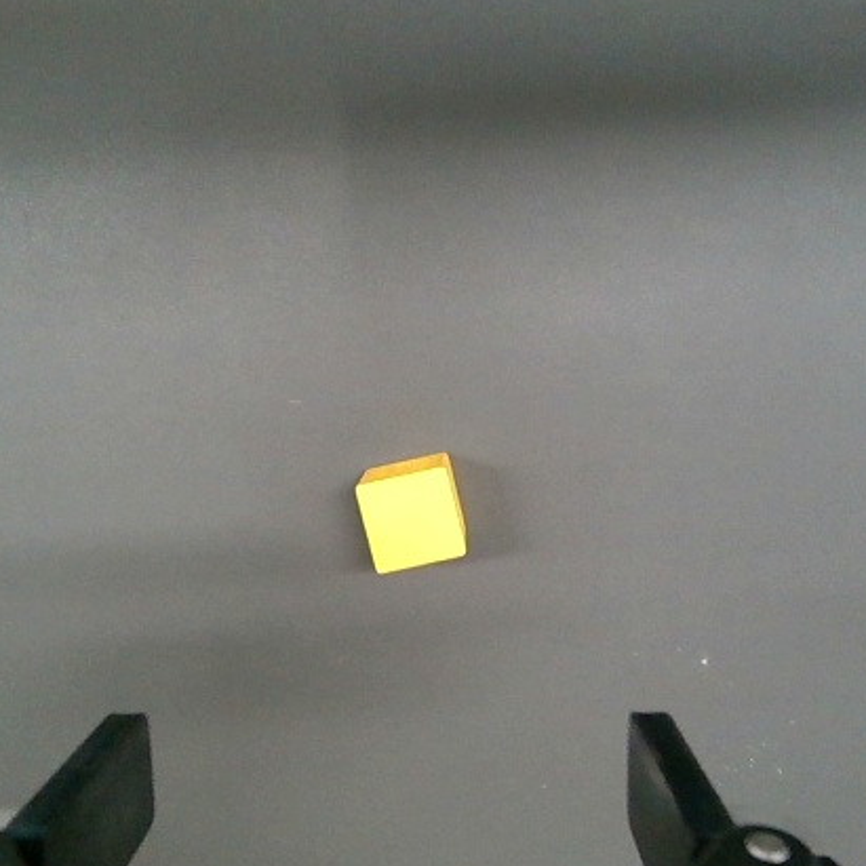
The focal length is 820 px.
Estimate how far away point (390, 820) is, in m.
0.512
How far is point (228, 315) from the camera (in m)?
0.469
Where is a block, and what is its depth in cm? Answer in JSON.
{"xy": [411, 515], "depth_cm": 42.8}
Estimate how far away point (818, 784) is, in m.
0.502
